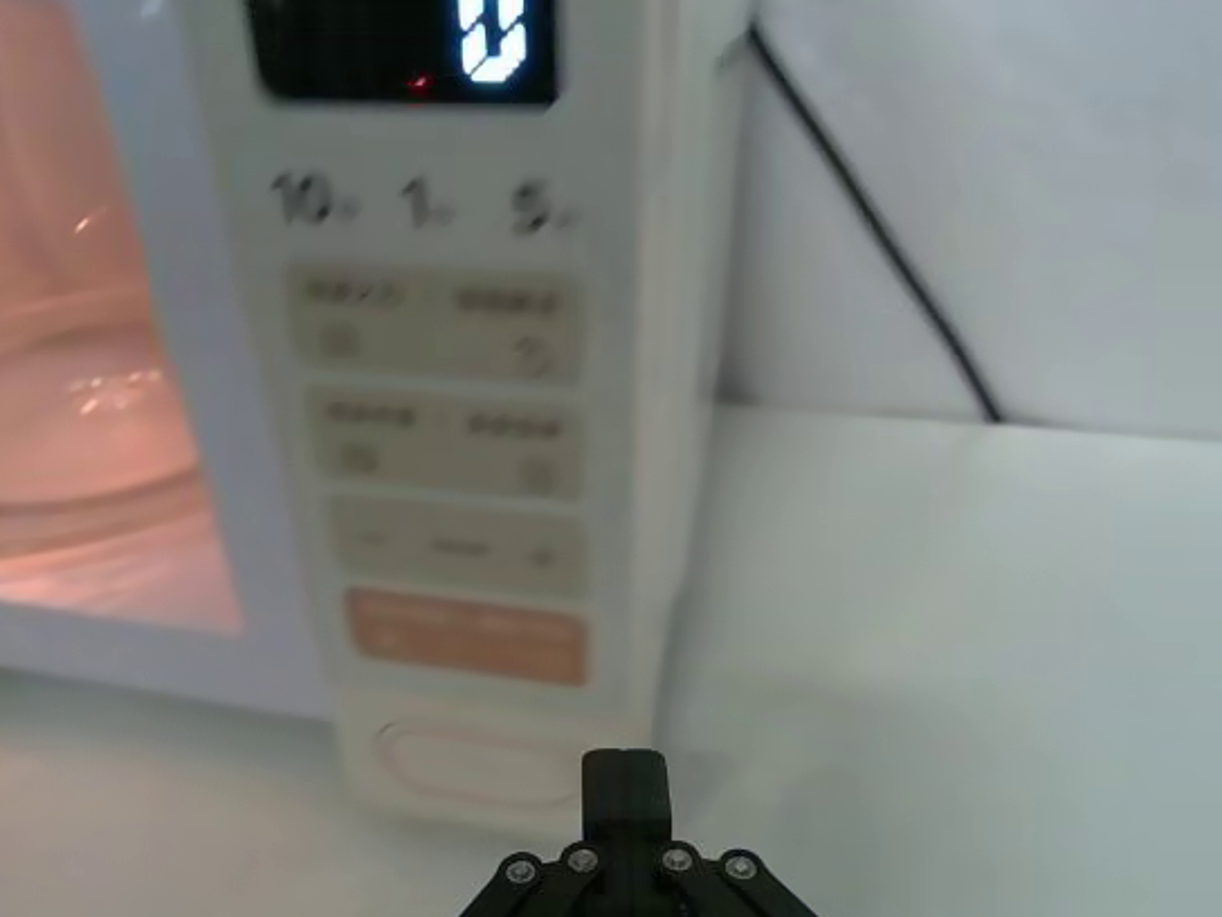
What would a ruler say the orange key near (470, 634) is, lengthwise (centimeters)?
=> 5.9 centimeters
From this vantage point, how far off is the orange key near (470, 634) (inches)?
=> 8.2 inches
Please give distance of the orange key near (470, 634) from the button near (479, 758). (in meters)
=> 0.043 meters
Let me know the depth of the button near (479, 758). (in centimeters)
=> 23.1 centimeters
